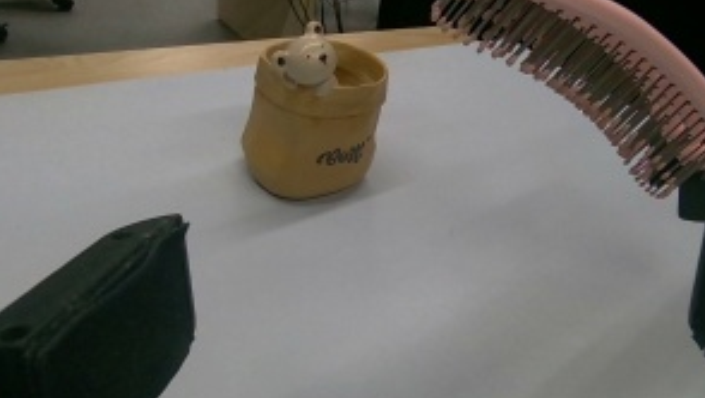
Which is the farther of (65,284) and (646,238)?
(646,238)

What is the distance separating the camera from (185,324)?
0.286 ft

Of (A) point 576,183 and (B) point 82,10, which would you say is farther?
(B) point 82,10

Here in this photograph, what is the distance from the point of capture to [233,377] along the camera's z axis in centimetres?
22.5

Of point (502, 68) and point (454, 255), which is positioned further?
point (502, 68)

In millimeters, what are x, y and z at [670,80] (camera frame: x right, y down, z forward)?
(93, -35, 147)

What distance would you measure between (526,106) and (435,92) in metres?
0.10

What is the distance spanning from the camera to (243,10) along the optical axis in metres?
2.01

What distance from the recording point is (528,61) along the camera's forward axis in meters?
0.16

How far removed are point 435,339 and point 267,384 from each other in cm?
8.6

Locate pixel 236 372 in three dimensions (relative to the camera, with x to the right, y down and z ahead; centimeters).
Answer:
(-5.0, 7.5, 22.7)

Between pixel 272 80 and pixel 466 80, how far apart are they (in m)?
0.30

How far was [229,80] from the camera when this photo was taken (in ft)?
1.45

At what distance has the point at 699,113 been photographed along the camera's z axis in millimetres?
153

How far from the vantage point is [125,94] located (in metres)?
0.40

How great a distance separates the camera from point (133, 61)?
479mm

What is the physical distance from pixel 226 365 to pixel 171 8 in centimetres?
222.2
